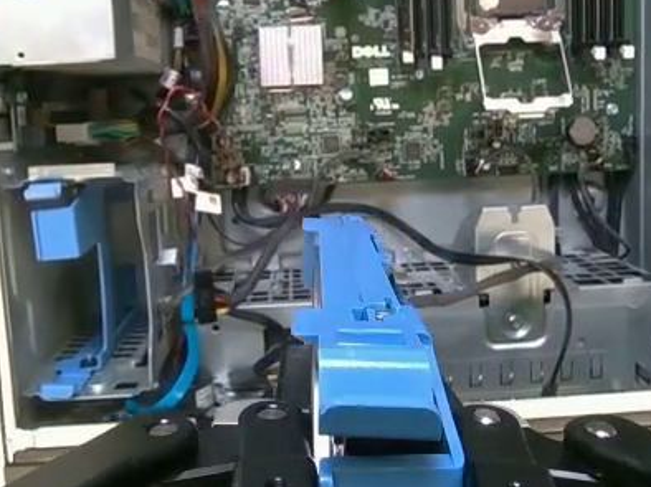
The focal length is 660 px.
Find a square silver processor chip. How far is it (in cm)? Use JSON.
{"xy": [291, 48], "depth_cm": 46.4}
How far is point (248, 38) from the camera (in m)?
0.47
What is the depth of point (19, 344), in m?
0.35
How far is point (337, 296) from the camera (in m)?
0.15
